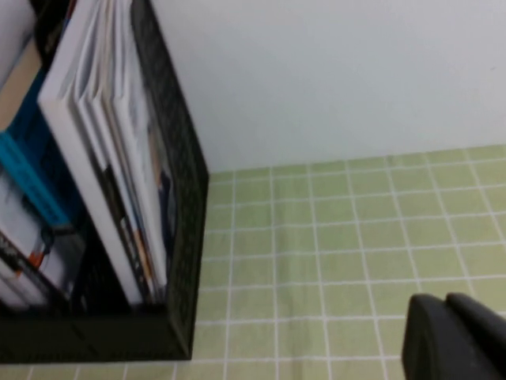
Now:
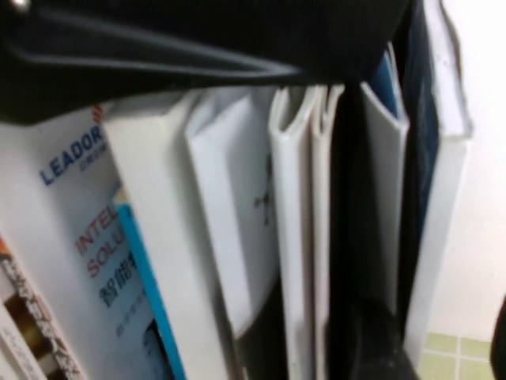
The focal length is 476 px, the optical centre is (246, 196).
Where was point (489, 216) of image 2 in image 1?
[231, 90]
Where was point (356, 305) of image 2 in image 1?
on the gripper
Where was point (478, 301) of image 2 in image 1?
[243, 143]
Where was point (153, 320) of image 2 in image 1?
[25, 193]
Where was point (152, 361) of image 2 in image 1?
[32, 215]
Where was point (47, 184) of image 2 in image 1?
out of view
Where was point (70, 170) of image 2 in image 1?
out of view
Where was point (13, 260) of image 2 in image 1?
out of view
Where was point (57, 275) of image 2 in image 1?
out of view
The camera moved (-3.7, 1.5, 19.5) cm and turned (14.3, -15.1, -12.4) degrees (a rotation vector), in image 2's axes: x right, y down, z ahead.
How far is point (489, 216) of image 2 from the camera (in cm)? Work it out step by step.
Same point in image 1: (231, 90)
Lens distortion: small
Corrected for the turn = (231, 90) rotated by (-14.3, 15.1, 12.4) degrees = (368, 222)
Parallax in x = 368 - 489 = -121 px
Pixels from centre = 368 - 246 = 122 px
Depth = (focal length × move right - pixels from centre × move ahead) / parallax = (476 × (-3.7) - 122 × 19.5) / (-121) = (-1761.2 - 2379) / (-121) = -4140.2 / (-121) = 34.2 cm
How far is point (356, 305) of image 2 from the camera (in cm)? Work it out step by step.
Same point in image 1: it moves with the camera, so can't triangulate
Depth ≈ 10.5 cm
